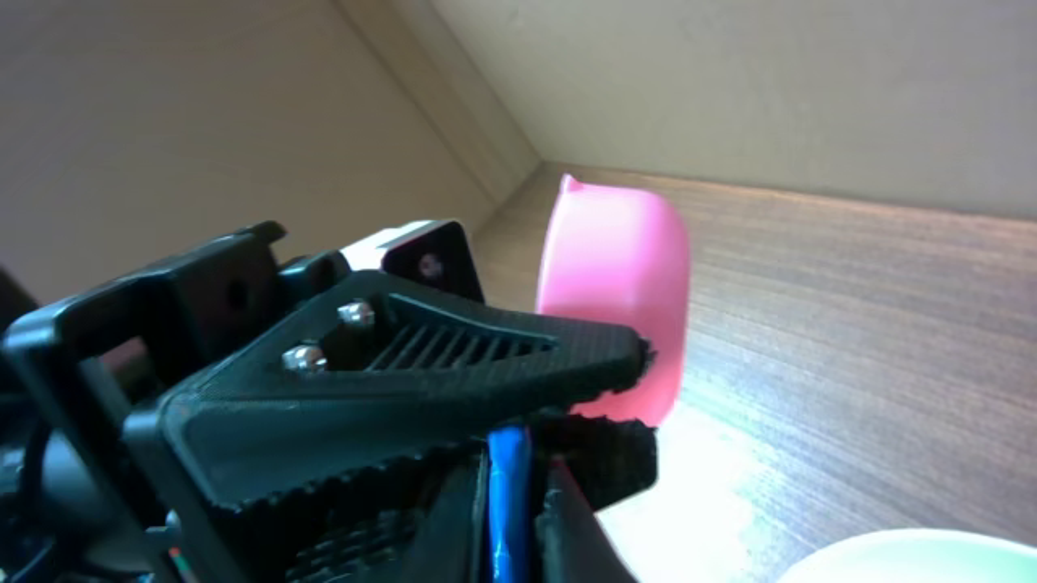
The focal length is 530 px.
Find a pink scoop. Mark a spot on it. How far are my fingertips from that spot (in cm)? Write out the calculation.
Where the fingertips would meet: at (512, 483), depth ~ 9.5 cm
Pink scoop: at (618, 251), depth ~ 11.4 cm
Ahead = object depth - fingertip depth = 11.4 - 9.5 = 1.9 cm
Right of the fingertips ~ 2.3 cm
Down from the fingertips ~ -4.3 cm
Distance = sqrt(ahead**2 + right**2 + down**2) = sqrt(1.9**2 + 2.3**2 + (-4.3)**2) = 5.2 cm
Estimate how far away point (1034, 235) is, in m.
0.36
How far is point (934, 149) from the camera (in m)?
0.39
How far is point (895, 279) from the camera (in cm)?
39.7
